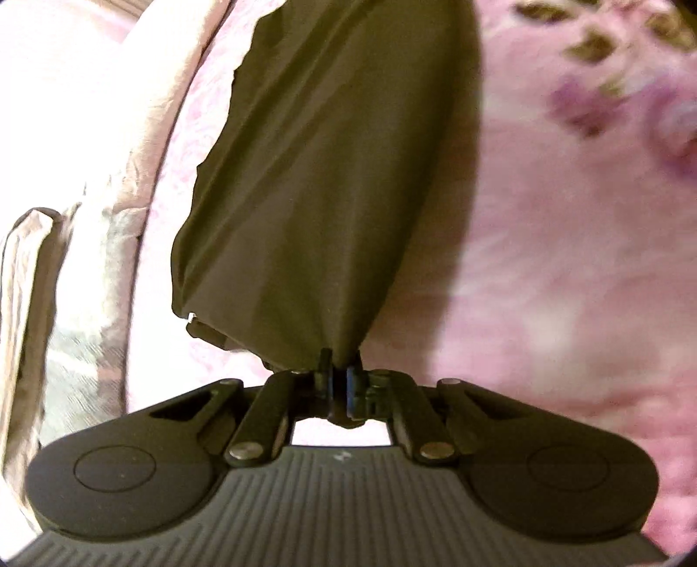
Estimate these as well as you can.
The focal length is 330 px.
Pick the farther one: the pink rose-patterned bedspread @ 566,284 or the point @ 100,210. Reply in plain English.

The point @ 100,210, I'd say.

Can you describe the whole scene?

A black two-jawed gripper is pinching a dark olive-brown piece of fabric. Beneath it is a pink bedspread with a floral pattern, blurry towards the right. Along the left side are pale, folded fabrics, some with a checked pattern.

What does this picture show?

It shows a black gripper holding a dark olive-brown cloth over a pink floral bedspread.

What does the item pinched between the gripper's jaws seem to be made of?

Soft, thin fabric

